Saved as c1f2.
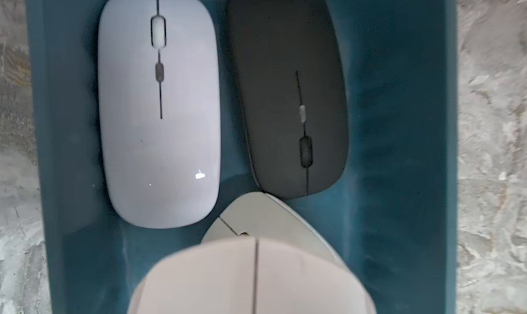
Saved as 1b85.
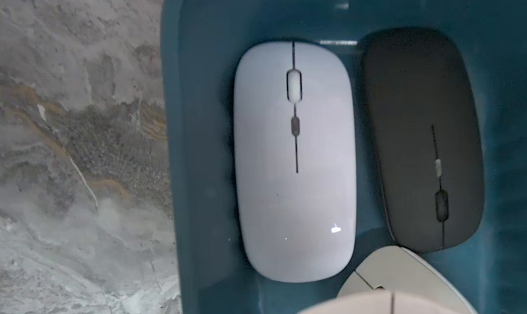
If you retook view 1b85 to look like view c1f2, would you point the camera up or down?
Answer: Down
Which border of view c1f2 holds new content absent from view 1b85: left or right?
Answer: Right
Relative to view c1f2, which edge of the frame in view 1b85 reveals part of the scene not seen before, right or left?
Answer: Left
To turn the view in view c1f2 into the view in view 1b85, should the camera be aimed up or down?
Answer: Up
